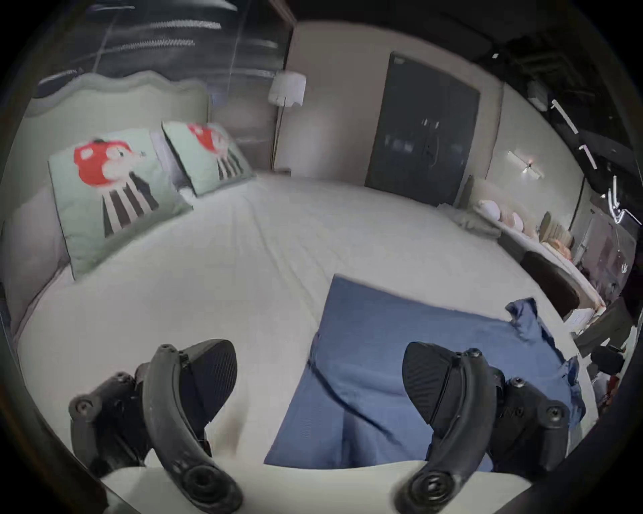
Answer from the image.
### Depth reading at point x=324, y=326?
25.7cm.

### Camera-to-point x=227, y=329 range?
22.4cm.

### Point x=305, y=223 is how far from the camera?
53.0cm.

